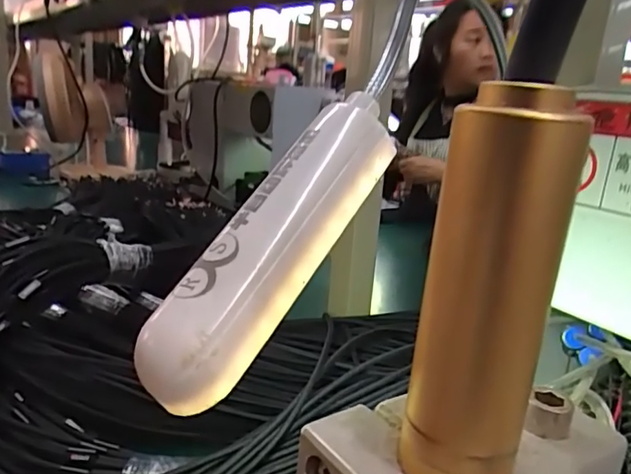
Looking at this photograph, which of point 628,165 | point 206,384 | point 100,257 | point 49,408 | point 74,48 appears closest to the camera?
point 206,384

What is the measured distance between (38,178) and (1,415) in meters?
1.167

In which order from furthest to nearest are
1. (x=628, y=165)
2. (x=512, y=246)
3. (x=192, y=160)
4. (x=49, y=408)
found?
(x=192, y=160) → (x=49, y=408) → (x=628, y=165) → (x=512, y=246)

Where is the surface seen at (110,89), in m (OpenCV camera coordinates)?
(-0.576, -0.416, 1.528)

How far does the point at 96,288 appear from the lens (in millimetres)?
534

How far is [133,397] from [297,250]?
0.319 m

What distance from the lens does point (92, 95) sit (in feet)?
4.554

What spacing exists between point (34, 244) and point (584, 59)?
0.427 m

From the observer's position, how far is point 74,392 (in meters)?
0.391

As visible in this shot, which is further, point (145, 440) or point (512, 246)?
point (145, 440)

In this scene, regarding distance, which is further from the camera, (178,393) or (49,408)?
(49,408)

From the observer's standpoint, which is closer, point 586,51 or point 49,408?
point 586,51

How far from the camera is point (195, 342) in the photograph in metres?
0.105

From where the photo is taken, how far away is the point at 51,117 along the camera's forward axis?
4.367ft

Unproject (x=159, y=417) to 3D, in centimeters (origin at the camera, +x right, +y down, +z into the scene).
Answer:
(-11.3, 13.0, 39.2)

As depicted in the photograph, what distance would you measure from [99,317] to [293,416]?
27.2 centimetres

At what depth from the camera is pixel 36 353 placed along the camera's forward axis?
40.7 cm

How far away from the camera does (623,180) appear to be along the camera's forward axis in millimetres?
229

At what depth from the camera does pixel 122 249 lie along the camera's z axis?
49.5 centimetres

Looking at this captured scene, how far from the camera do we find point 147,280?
1.654ft

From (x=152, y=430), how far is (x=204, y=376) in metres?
0.324

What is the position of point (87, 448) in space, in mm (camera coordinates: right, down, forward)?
(-147, 137, 351)

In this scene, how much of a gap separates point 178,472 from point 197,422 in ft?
0.256
